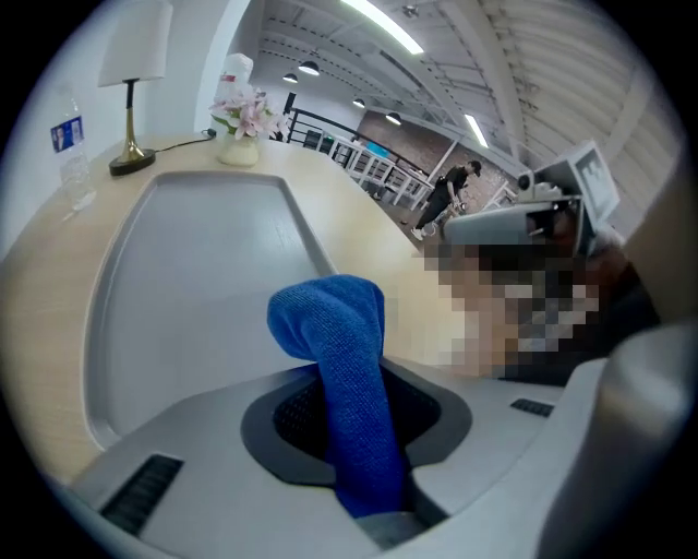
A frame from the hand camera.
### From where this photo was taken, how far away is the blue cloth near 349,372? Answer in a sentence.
The distance between the lens and the blue cloth near 349,372 is 7.7cm.

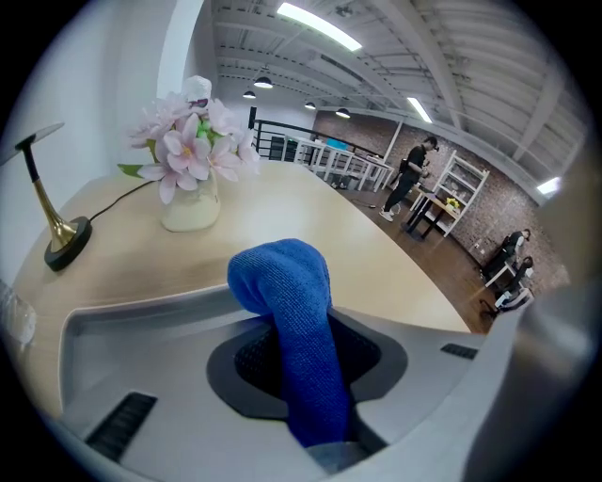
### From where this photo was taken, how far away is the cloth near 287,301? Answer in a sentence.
The distance between the lens and the cloth near 287,301 is 8.3cm.

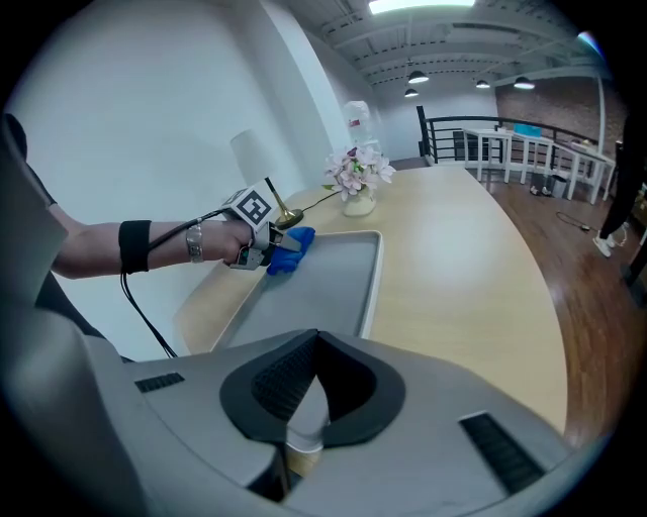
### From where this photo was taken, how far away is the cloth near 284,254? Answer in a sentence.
The distance between the lens and the cloth near 284,254 is 35.0cm.

